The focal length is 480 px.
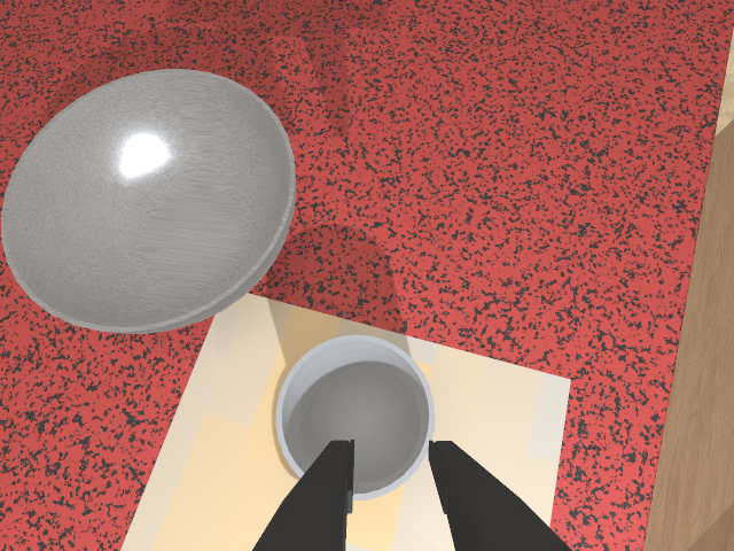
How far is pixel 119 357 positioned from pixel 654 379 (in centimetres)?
37.9

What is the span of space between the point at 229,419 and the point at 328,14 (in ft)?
1.229

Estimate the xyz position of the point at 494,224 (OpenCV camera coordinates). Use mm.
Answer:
(100, -40, 371)

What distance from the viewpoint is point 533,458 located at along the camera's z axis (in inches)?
12.29

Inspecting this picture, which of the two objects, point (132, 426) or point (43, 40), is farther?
point (43, 40)

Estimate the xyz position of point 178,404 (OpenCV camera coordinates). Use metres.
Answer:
(-0.133, 0.091, 0.337)

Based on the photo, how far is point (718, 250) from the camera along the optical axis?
1106mm

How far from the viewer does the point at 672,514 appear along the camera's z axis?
36.57 inches

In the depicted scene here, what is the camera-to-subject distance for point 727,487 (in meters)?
0.940

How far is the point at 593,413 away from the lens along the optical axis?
1.049 feet

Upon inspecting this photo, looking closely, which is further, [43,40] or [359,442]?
[43,40]

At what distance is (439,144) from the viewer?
15.69 inches

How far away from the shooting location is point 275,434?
1.070 ft

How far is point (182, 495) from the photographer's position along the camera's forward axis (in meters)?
0.316

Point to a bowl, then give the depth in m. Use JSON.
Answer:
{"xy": [150, 202], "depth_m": 0.387}

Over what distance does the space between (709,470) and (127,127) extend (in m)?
1.161

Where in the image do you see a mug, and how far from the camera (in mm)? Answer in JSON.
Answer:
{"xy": [358, 409], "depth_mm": 325}

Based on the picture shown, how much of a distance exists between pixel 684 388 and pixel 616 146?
84.8 centimetres

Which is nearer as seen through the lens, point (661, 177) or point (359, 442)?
point (359, 442)
